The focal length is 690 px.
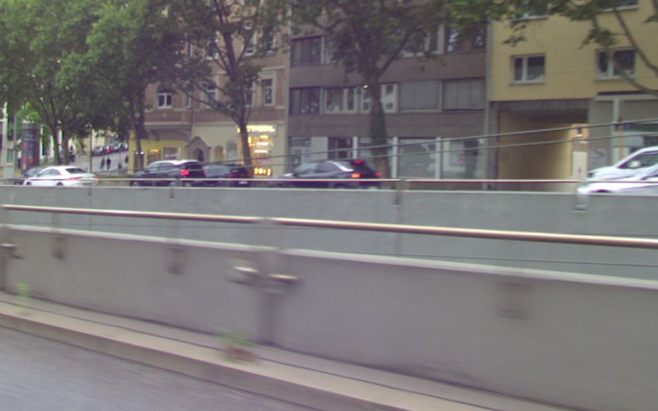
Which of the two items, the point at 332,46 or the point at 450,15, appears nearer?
the point at 450,15

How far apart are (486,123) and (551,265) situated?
23788 millimetres

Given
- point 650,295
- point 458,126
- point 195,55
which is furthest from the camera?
point 195,55

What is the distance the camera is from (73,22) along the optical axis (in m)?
36.6

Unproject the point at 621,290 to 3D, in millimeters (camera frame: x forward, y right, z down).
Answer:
(12526, 4798, 1344)

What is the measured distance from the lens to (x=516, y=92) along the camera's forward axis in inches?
1372

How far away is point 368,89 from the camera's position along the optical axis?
32350 millimetres

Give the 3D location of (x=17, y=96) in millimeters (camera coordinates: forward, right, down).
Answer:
(48962, -23584, -8004)

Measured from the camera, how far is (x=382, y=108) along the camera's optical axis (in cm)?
3297

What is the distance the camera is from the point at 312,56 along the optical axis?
42.0 metres

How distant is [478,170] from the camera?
36581 millimetres

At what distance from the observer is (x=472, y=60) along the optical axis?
1426 inches

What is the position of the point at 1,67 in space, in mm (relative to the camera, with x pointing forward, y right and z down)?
(42417, -21631, -8872)

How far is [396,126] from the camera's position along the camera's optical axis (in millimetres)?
38744

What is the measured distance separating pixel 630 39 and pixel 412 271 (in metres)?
22.5

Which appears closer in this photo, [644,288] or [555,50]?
[644,288]

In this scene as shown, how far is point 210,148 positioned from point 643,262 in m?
37.2

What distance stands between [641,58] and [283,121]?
65.1 feet

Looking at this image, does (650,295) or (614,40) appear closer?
(650,295)

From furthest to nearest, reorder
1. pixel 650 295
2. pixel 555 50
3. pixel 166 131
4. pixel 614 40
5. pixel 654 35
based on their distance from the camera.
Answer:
pixel 166 131
pixel 555 50
pixel 654 35
pixel 614 40
pixel 650 295

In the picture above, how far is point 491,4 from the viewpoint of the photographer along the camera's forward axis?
25308 mm

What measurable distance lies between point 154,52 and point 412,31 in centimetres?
1289

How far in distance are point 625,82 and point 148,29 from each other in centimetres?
2173
